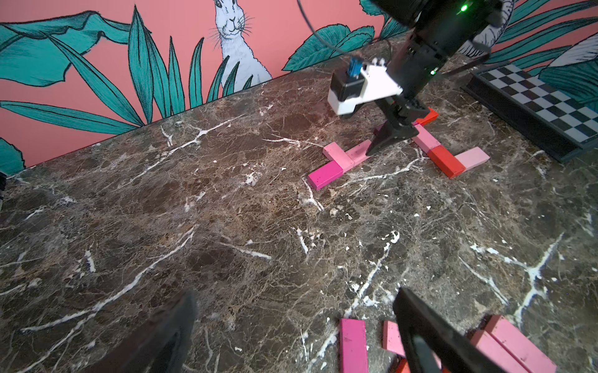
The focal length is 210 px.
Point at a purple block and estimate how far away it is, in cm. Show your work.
Pixel: (329, 172)
Opposite edges: (310, 184), (340, 166)
Apparent size = √((340 − 310)² + (184 − 166)²) = 35 px
Physical size ≈ 6.6 cm
Depth = focal length × physical size / apparent size = 210 × 6.6 / 35 = 39.6 cm
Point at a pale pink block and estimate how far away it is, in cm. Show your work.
Pixel: (501, 329)
Opposite edges: (512, 356), (528, 339)
Apparent size = √((528 − 512)² + (356 − 339)²) = 23 px
Physical size ≈ 2.9 cm
Depth = focal length × physical size / apparent size = 210 × 2.9 / 23 = 26.5 cm
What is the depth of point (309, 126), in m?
0.463
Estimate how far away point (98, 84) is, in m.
0.406
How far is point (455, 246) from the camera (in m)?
0.321
